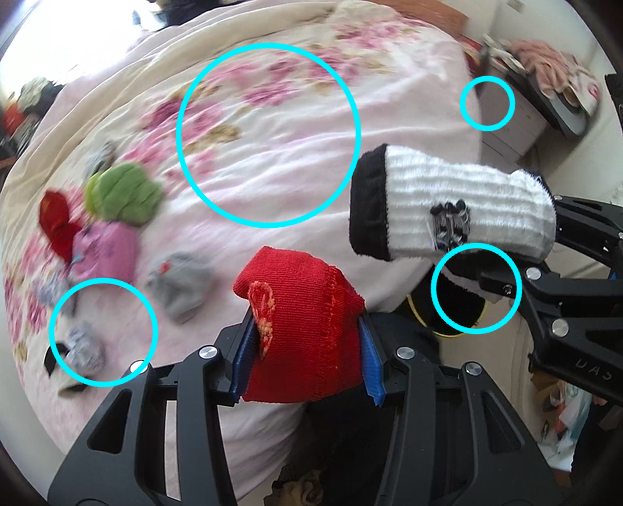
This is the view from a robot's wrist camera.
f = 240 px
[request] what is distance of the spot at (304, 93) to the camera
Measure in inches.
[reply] approx. 12.6 in
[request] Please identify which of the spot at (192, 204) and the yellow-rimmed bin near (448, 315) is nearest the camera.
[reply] the spot at (192, 204)
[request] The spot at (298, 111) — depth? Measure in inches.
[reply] approx. 12.1 in
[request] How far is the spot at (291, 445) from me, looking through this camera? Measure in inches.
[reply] approx. 8.3 in
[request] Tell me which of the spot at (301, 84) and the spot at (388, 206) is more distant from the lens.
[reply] the spot at (301, 84)
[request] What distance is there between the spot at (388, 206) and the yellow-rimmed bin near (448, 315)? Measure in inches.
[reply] approx. 25.8 in
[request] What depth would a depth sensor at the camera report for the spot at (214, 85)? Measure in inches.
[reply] approx. 13.3 in
